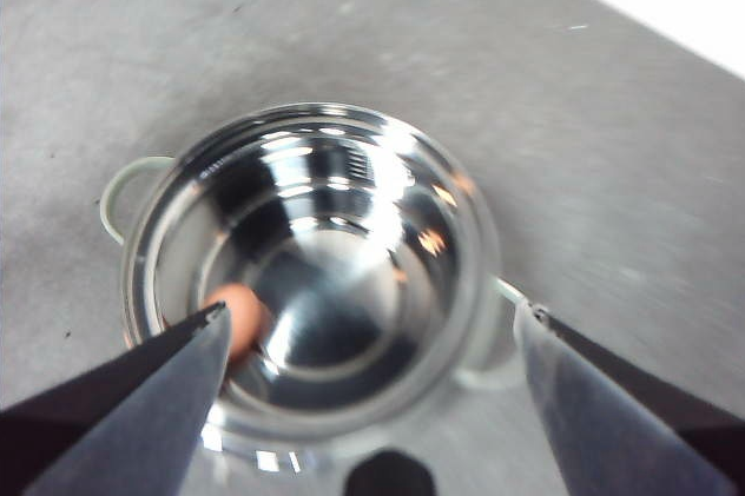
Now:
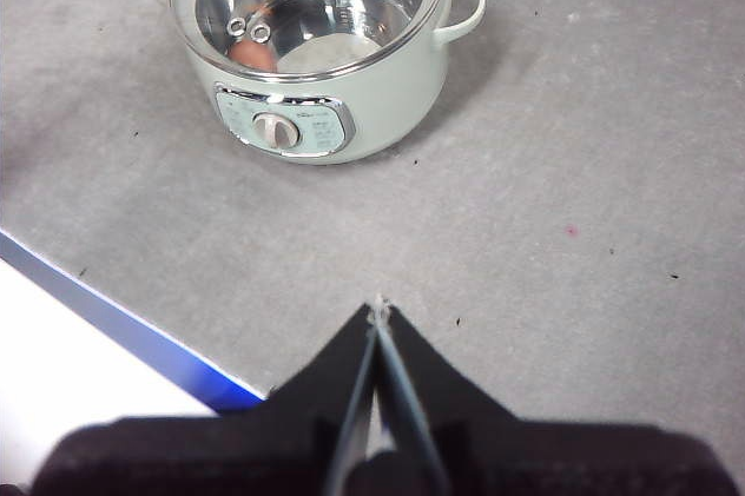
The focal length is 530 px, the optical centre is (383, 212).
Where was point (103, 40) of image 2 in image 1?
[52, 175]
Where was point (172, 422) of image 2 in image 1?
on the gripper
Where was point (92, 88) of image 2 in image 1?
[25, 250]
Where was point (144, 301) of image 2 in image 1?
out of view
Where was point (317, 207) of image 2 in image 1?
out of view
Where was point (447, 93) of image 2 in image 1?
hidden
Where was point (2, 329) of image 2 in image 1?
out of view
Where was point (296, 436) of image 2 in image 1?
on the gripper
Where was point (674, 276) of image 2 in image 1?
out of view
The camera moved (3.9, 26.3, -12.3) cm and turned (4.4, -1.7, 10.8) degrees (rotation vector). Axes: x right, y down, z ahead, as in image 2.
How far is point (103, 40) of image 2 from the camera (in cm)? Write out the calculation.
Same point in image 1: (52, 175)
Lens distortion: small
Corrected for the turn = (52, 175) rotated by (-4.4, 1.7, -10.8) degrees = (75, 276)
Disparity in y = 276 − 40 = 236 px
Pixels from centre = 276 − 212 = 64 px
Depth = (focal length × move down − pixels from centre × move ahead) ÷ disparity = (530 × 26.3 − 64 × (-12.3)) ÷ 236 = (13939 − (-787.2)) ÷ 236 = 14726.2 ÷ 236 = 62.4 cm
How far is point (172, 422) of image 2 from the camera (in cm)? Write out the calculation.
Same point in image 1: it moves with the camera, so can't triangulate
Depth ≈ 5.7 cm
